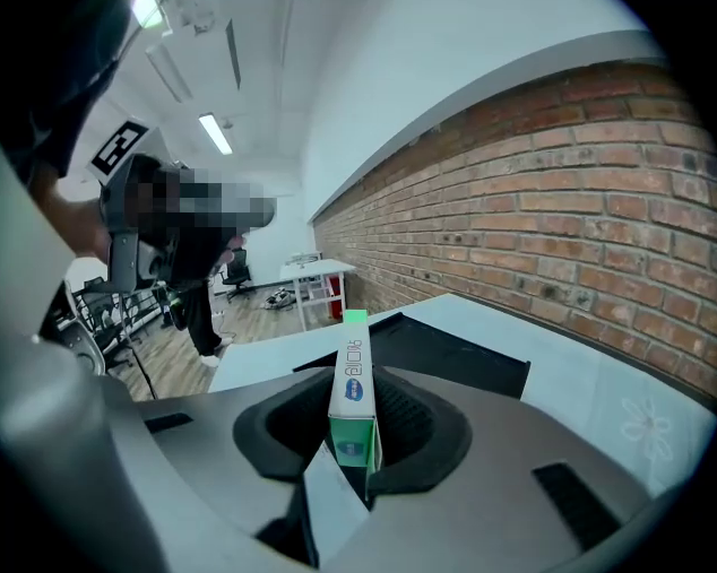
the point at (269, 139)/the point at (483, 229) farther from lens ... point at (269, 139)
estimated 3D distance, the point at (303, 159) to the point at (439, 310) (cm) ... 353
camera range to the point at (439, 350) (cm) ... 23
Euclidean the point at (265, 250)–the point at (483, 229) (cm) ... 394
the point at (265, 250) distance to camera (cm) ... 348
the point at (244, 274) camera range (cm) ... 335
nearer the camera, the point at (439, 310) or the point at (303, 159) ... point at (439, 310)
